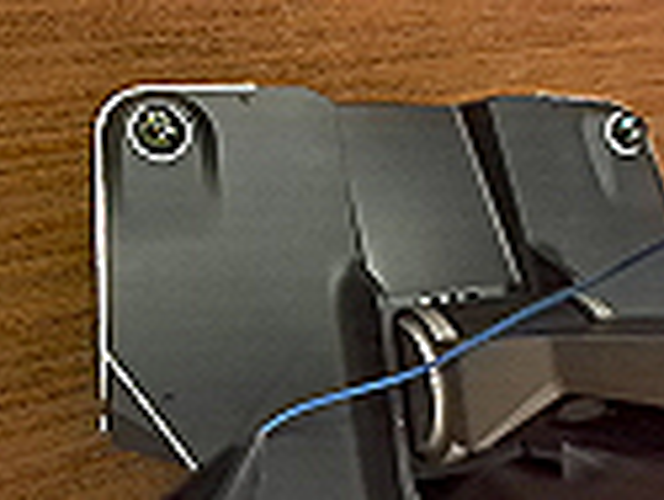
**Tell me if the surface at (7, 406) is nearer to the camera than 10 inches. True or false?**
False.

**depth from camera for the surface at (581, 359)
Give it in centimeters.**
27.6 centimeters.

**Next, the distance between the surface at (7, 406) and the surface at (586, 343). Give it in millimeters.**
667 millimeters.

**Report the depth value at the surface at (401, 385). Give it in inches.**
15.2 inches.

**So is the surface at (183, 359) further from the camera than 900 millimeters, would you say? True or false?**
False.

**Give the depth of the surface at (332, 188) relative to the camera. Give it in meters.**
0.464 meters.

